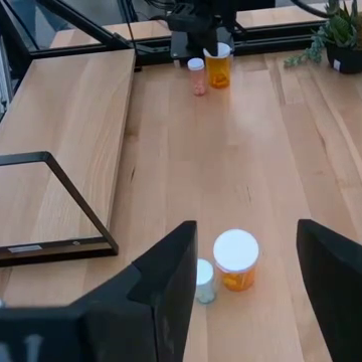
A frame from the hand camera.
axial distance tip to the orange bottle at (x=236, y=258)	17 centimeters
